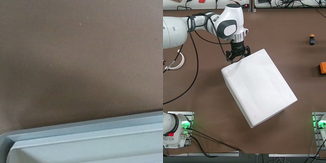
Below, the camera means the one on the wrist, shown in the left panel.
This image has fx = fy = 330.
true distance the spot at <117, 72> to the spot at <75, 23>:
0.059 m
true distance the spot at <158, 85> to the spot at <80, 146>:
0.095 m
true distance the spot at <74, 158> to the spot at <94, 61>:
0.095 m
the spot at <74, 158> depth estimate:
0.311 m
